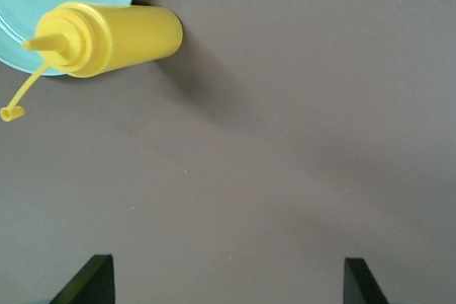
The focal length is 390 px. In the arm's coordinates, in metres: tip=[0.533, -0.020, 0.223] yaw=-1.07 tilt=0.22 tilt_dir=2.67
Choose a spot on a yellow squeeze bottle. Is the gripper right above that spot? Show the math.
Yellow squeeze bottle: at (84, 40)
Going straight down, the gripper lands at: (286, 131)
Offset right in the image ~ -0.108 m
Offset up in the image ~ 0.091 m
Image right, in the arm's axes = (cos(yaw), sin(yaw)) = (cos(-1.07), sin(-1.07)) = (0.480, -0.877)
Image up, in the arm's axes = (-sin(yaw), cos(yaw)) = (0.877, 0.480)
Move = offset right * image right + offset up * image up = -0.108 * (0.480, -0.877) + 0.091 * (0.877, 0.480) = (0.028, 0.138) m
Target = tip + move = (0.533, -0.020) + (0.028, 0.138) = (0.561, 0.118) m
Distance to move = sqrt(0.028**2 + 0.138**2) = 0.141 m
Lined up (within 0.02 m)? 0.141 >= 0.02, so no
